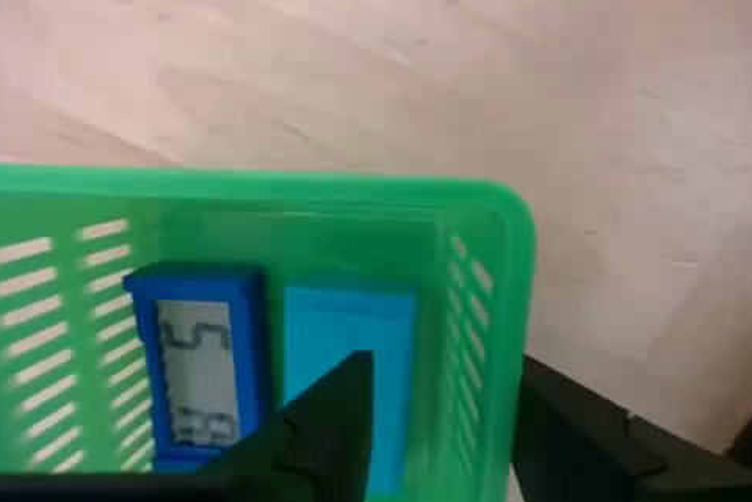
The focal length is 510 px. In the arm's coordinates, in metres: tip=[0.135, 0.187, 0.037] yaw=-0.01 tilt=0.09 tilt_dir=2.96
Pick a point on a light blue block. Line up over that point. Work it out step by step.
Light blue block: pixel (359, 338)
Spot straight below the gripper: (436, 305)
Offset right in the image: about -0.019 m
Offset up in the image: about -0.002 m
Image right, in the arm's axes = (cos(yaw), sin(yaw)) = (cos(-0.01), sin(-0.01)) = (1.000, -0.010)
Image up, in the arm's axes = (-sin(yaw), cos(yaw)) = (0.010, 1.000)
Move = offset right * image right + offset up * image up = -0.019 * (1.000, -0.010) + (-0.002) * (0.010, 1.000) = (-0.019, -0.002) m
Target = tip + move = (0.135, 0.187) + (-0.019, -0.002) = (0.116, 0.185) m
Distance to move = sqrt((-0.019)^2 + (-0.002)^2) = 0.019 m
Lined up to begin with (within 0.02 m)? 0.019 < 0.02, so yes
